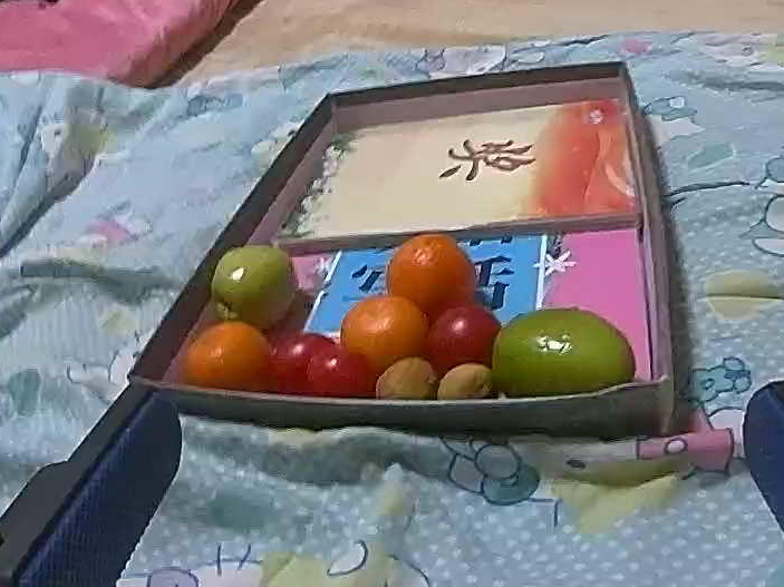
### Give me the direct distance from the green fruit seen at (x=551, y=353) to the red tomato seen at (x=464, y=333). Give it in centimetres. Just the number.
4.3

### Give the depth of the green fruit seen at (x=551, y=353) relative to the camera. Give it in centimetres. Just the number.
23.5

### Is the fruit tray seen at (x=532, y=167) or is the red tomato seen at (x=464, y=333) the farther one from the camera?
fruit tray

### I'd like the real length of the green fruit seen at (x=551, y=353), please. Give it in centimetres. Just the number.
5.1

